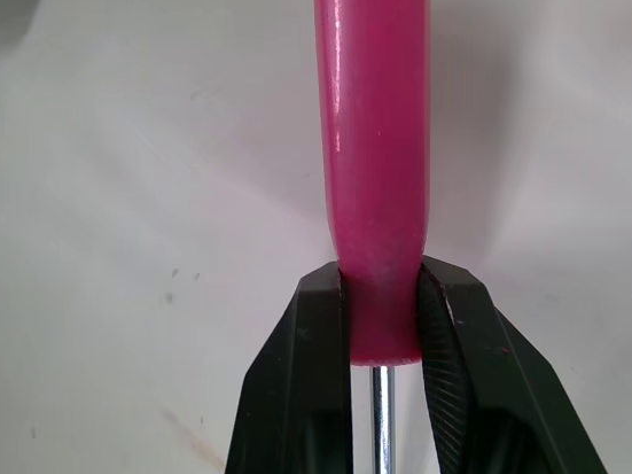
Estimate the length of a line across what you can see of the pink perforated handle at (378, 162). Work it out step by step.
Real span ≈ 1.9 cm
Endpoints: (325, 162), (427, 162)
Span in the image = 427 - 325 = 102 px
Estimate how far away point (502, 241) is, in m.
0.11
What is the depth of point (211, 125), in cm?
11.6
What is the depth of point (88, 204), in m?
0.12
